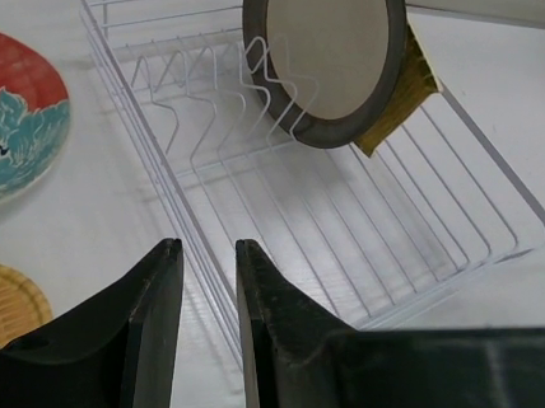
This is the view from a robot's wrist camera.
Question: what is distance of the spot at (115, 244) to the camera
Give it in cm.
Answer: 43.4

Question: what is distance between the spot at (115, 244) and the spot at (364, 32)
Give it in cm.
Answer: 28.2

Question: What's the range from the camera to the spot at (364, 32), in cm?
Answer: 41.9

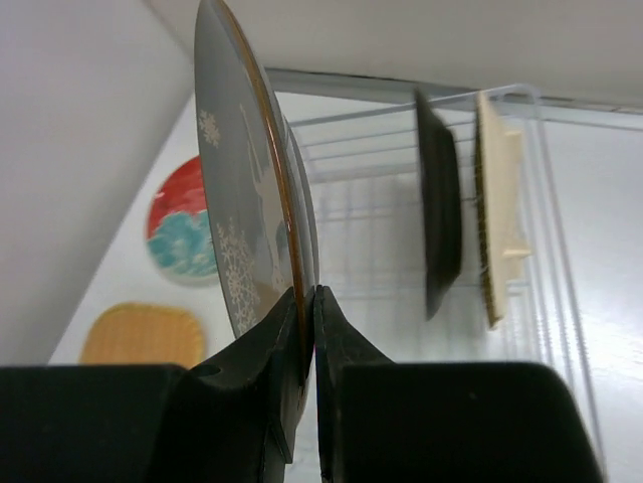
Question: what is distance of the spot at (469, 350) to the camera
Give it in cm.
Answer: 43.3

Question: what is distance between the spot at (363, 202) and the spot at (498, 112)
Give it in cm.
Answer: 21.8

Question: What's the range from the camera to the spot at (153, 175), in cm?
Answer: 67.8

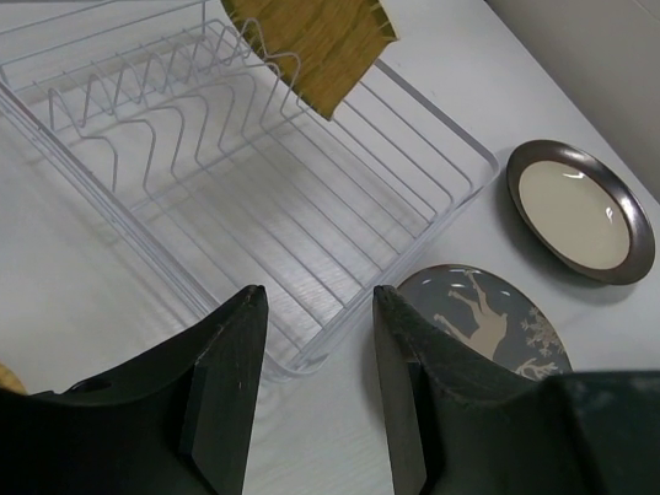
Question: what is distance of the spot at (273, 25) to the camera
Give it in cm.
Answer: 45.5

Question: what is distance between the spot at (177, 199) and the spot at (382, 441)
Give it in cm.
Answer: 29.1

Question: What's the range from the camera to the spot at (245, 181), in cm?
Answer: 50.1

